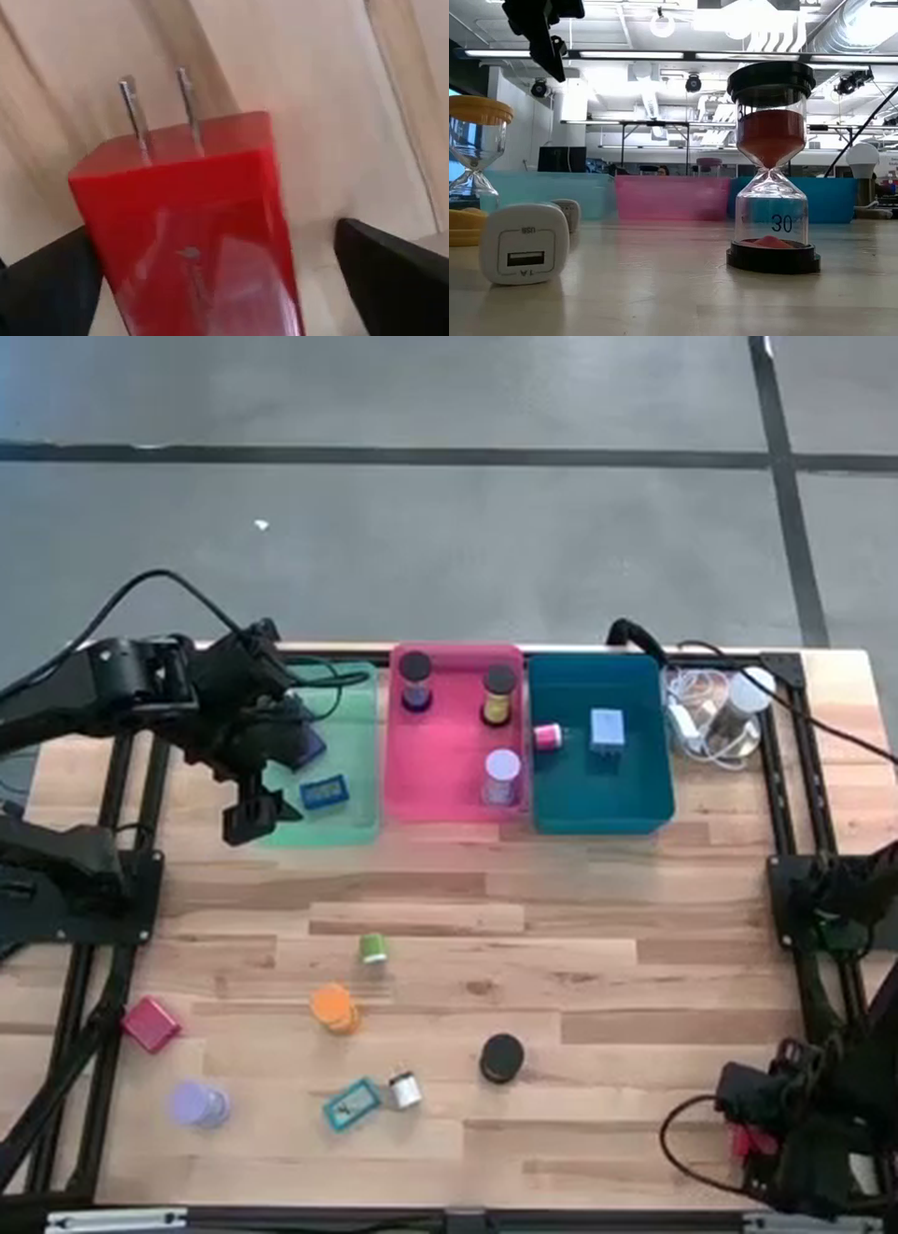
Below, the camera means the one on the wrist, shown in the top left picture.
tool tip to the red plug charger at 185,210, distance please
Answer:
3.6 cm
